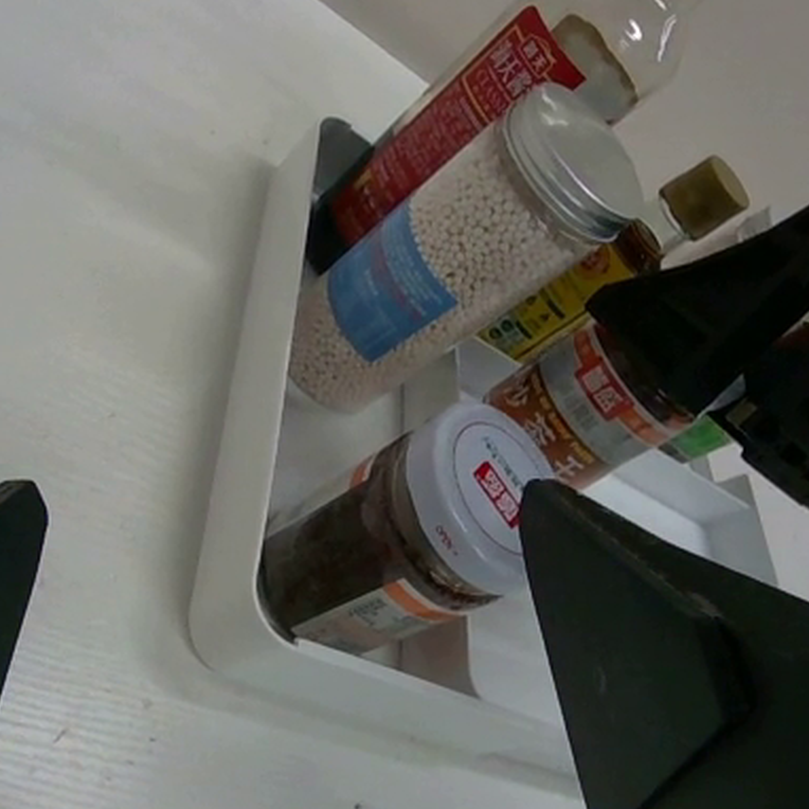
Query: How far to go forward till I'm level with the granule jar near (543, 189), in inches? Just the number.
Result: 5.6
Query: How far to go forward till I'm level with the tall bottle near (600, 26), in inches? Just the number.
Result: 8.3
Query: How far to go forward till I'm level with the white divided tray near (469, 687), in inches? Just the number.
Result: 1.1
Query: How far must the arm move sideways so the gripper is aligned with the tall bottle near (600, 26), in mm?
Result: right: 111
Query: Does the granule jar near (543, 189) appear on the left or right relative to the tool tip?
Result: right
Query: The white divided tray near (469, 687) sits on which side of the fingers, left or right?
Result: right
